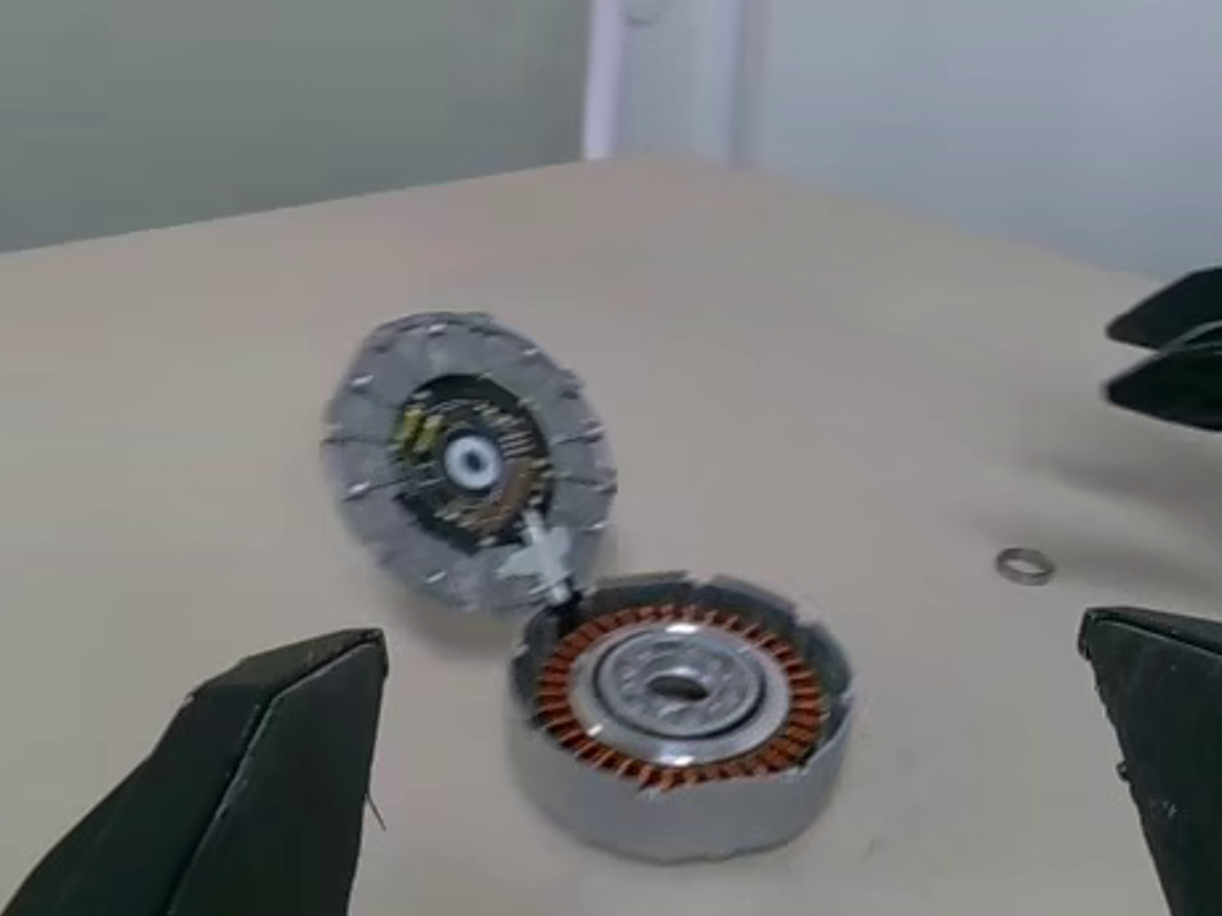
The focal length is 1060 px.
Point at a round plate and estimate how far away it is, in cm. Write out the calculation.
Position in the image: (461, 440)
Edges: (341, 387), (598, 538)
Size in the image = √((598 − 341)² + (538 − 387)²) = 298 px
Physical size ≈ 8.0 cm
Depth = focal length × physical size / size in the image = 1060 × 8.0 / 298 = 28.5 cm
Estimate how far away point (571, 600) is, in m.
0.284
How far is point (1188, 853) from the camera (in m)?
0.085
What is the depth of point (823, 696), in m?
0.265
